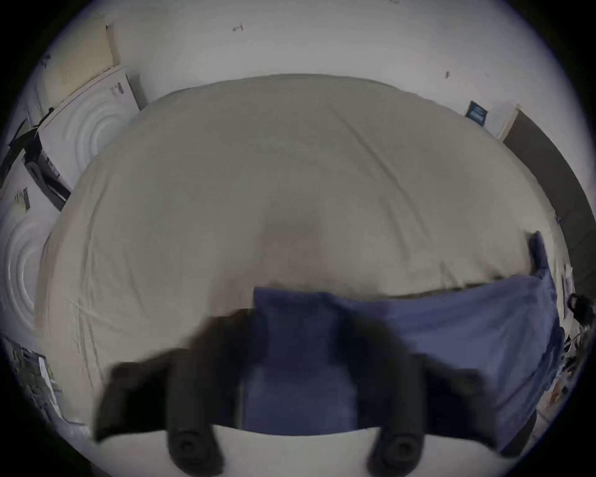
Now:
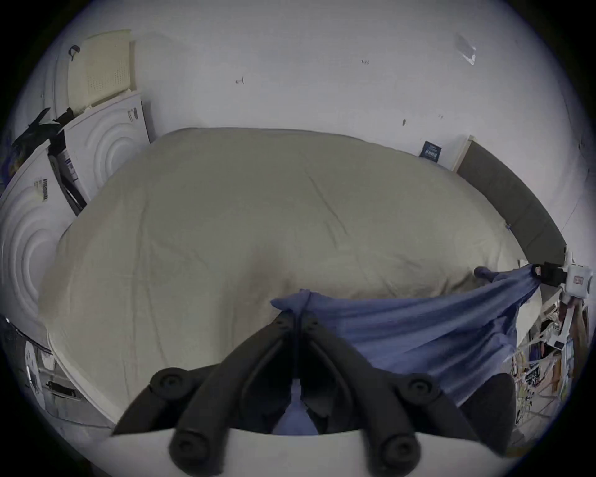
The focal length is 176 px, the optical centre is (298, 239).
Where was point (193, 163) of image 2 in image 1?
[171, 121]
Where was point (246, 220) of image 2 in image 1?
[215, 193]
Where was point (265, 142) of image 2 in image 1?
[272, 85]
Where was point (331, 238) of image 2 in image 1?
[389, 231]
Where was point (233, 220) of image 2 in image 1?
[193, 197]
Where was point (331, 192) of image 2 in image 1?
[377, 140]
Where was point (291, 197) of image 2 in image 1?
[305, 146]
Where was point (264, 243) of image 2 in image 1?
[241, 245]
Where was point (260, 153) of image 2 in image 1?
[262, 95]
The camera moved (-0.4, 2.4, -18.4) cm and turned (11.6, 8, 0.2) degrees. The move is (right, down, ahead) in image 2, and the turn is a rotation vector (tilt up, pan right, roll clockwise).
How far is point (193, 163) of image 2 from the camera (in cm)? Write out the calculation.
Same point in image 1: (171, 121)
Lens distortion: too large to triangulate
Depth by eye ≈ 47.8 cm
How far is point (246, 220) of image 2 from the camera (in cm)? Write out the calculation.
Same point in image 1: (215, 193)
Lens distortion: too large to triangulate
Depth by eye ≈ 33.9 cm
